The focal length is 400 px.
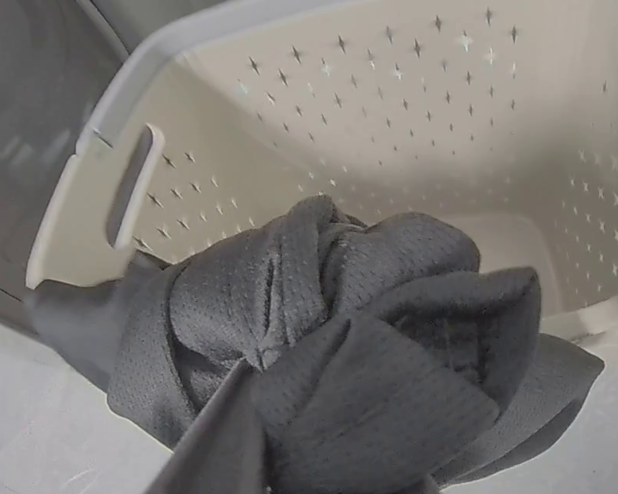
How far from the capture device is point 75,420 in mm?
560

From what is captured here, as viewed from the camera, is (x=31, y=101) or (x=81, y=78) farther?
(x=81, y=78)

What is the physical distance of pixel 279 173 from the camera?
1.481ft

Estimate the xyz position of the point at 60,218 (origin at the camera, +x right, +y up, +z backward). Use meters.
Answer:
(-0.158, 0.012, -0.231)

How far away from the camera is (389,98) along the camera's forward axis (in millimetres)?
342

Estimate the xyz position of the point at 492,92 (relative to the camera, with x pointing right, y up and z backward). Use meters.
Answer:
(0.163, 0.128, -0.318)

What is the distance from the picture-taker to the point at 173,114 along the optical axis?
1.070 ft

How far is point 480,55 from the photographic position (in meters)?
0.287

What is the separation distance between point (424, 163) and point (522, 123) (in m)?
0.111

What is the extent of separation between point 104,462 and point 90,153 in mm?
475

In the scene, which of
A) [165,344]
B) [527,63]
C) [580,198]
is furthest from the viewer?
[580,198]

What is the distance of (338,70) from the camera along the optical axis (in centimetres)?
32.2

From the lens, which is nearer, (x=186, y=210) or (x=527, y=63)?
(x=527, y=63)

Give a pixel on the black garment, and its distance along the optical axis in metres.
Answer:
(361, 329), 0.073 metres

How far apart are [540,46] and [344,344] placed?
0.312 m

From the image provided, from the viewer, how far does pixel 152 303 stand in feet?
0.333

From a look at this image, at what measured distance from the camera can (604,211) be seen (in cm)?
29.3

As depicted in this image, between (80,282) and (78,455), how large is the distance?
0.461 metres
